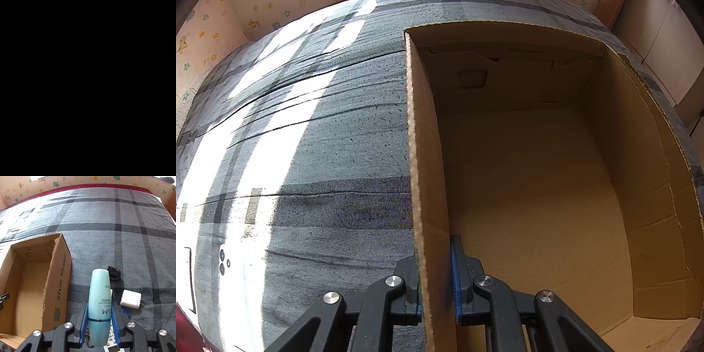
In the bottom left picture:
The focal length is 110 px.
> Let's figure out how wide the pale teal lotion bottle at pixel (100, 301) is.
Roughly 2.4 centimetres.
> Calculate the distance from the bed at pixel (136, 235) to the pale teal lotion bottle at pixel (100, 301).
Looks like 38.0 centimetres.
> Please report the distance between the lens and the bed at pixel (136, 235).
The camera is 39.4 centimetres from the bed at pixel (136, 235).
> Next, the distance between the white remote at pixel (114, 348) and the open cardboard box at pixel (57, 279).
Best guess: 21.7 centimetres.
